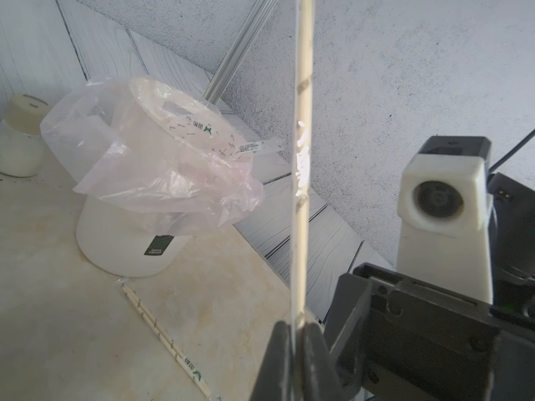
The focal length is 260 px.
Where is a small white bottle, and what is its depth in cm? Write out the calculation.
Pixel: (16, 147)
Opposite edges: (7, 174), (33, 96)
Span in the image = sqrt((33 - 7)^2 + (174 - 96)^2) = 82 px
True span: about 11.8 cm
Distance = focal length * true span / span in the image = 260 * 11.8 / 82 = 37.4 cm
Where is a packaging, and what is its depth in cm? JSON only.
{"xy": [146, 148], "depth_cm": 29.3}
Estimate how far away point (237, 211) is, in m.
0.344
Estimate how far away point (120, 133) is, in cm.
29.0
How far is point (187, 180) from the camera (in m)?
0.313
